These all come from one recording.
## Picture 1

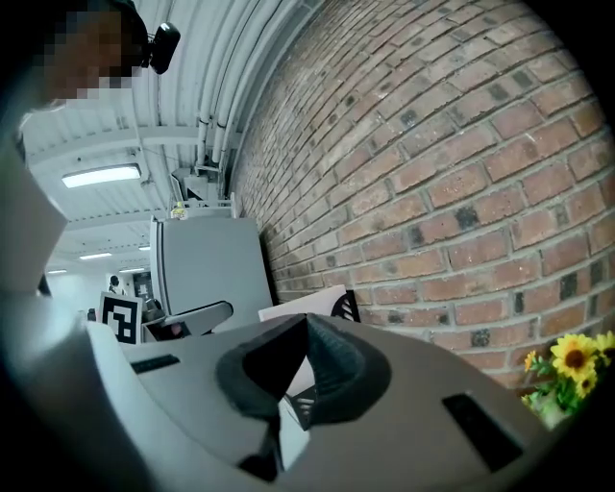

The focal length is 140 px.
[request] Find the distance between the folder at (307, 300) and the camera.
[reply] About 337 mm.
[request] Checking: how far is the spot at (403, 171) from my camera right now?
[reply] Close to 252 mm.
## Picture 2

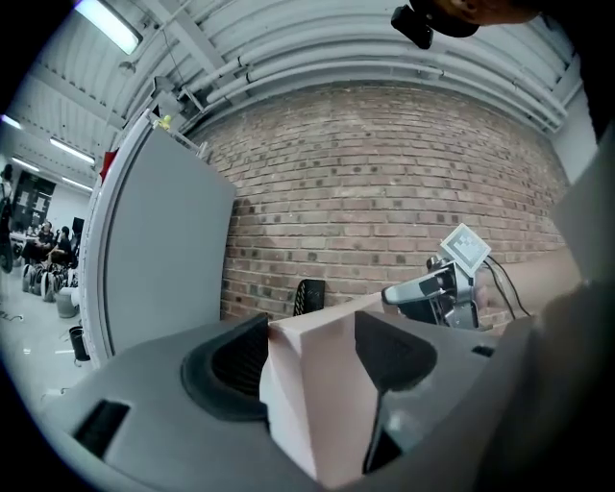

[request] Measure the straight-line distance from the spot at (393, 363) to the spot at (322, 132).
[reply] About 963 mm.
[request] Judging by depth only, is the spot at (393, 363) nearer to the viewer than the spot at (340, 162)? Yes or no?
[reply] yes
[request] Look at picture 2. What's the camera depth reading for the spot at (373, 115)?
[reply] 649 mm or so.
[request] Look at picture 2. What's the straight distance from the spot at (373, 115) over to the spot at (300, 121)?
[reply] Approximately 459 mm.
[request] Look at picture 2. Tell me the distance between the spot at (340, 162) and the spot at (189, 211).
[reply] Around 700 mm, point to point.
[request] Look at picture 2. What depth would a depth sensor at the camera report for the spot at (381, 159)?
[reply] I'd estimate 602 mm.
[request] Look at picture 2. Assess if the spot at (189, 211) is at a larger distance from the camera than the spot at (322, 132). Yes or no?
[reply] no
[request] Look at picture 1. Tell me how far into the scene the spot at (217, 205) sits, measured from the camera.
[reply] Looks like 1213 mm.
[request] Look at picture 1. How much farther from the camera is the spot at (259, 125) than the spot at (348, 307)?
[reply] Close to 498 mm.
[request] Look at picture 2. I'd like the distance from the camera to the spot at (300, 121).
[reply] Roughly 772 mm from the viewpoint.
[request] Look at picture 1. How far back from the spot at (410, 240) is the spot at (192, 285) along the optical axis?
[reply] About 277 mm further away.
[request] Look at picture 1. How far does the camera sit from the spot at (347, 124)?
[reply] Roughly 337 mm from the viewpoint.
